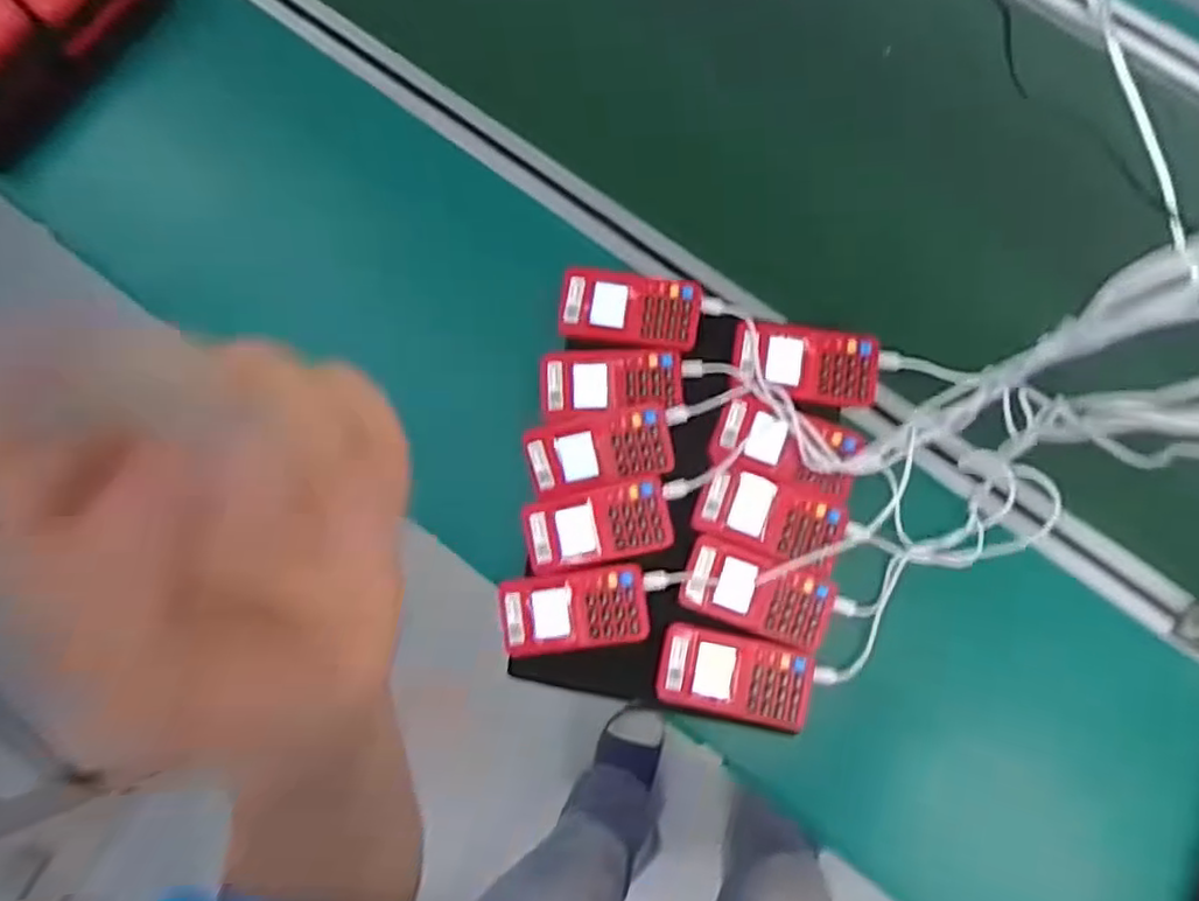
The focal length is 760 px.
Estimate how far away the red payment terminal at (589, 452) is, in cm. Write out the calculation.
Edge pixels: (525, 462), (671, 435)
Actual size ≈ 12.6 cm
Size in the image = √((671 - 525)² + (462 - 435)²) = 148 px
Depth = focal length · actual size / size in the image = 760 · 12.6 / 148 = 64.7 cm
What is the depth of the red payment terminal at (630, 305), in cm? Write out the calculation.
Edge pixels: (560, 299), (700, 318)
Actual size ≈ 12.7 cm
Size in the image = √((700 - 560)² + (318 - 299)²) = 141 px
Depth = focal length · actual size / size in the image = 760 · 12.7 / 141 = 68.5 cm
